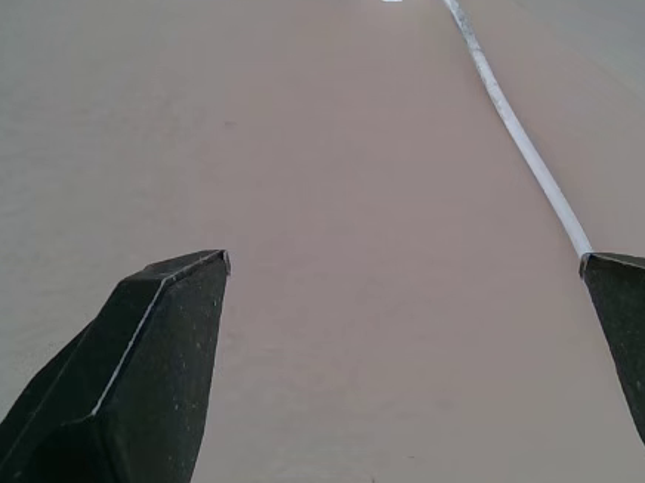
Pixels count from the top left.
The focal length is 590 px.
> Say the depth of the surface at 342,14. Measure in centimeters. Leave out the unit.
33.3
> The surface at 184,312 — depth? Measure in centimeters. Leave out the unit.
8.3
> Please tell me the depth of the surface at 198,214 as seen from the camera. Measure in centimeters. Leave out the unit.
26.1
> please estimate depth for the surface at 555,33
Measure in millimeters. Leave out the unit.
355
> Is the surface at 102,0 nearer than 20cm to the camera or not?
no
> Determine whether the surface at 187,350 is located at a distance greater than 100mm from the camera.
no
